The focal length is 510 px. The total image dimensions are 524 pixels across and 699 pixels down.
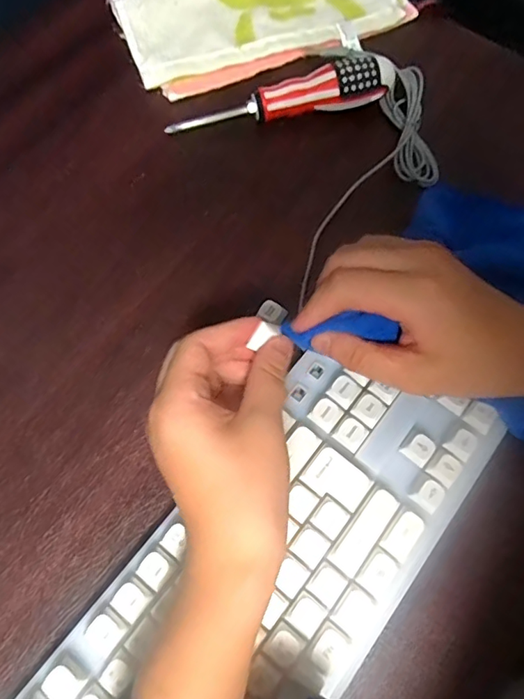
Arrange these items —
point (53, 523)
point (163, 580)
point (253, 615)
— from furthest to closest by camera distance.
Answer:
point (53, 523), point (163, 580), point (253, 615)

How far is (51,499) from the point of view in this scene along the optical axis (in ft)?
1.018

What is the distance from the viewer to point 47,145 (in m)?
0.422

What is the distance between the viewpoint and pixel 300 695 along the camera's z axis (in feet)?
0.763

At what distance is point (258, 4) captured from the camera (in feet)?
1.540

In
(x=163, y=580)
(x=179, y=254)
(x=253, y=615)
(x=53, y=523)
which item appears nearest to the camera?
(x=253, y=615)

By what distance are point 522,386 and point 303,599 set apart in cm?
16.2

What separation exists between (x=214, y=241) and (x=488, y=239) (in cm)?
19.8

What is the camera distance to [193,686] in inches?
8.12

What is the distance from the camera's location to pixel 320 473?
0.957 ft

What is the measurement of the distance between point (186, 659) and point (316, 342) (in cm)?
15.4

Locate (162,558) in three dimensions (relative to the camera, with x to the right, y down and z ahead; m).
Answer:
(-0.053, 0.111, 0.273)

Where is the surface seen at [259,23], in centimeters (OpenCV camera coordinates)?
(-0.2, -28.7, 45.2)

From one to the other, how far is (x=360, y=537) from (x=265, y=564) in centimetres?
8.5

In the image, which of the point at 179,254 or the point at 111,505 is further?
the point at 179,254

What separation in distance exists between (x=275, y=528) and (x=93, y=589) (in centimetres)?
13.3

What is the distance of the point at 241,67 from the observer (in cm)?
43.7

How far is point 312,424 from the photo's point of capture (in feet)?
1.007

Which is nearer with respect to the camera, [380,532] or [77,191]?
[380,532]

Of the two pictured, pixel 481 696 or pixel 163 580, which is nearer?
pixel 163 580

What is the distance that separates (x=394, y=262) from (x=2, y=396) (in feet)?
0.863

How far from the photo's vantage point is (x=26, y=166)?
41.6cm

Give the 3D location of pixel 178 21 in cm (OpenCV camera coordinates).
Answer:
(-7.2, -28.3, 44.5)
